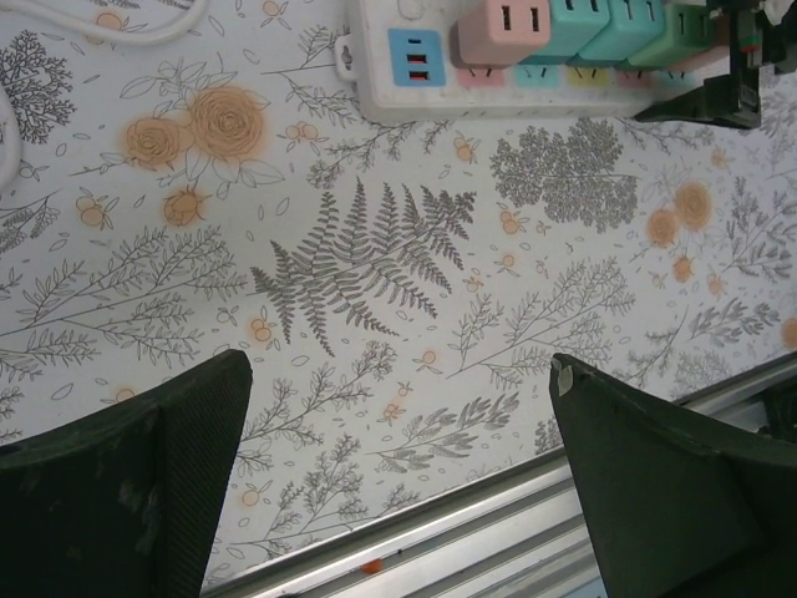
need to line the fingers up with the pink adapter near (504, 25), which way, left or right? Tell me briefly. right
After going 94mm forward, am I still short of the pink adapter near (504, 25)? Yes.
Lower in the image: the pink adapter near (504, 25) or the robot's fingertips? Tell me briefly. In the image, the robot's fingertips appear lower than the pink adapter near (504, 25).
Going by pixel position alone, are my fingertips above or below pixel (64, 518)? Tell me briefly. The fingertips appear above pixel (64, 518) in the image.
